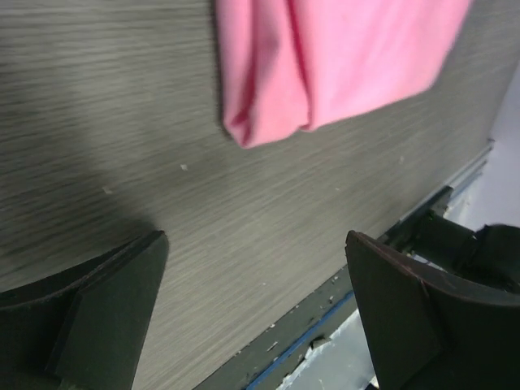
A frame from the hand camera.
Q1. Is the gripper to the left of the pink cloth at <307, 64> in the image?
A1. yes

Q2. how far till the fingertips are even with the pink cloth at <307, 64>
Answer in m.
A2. approximately 0.055 m

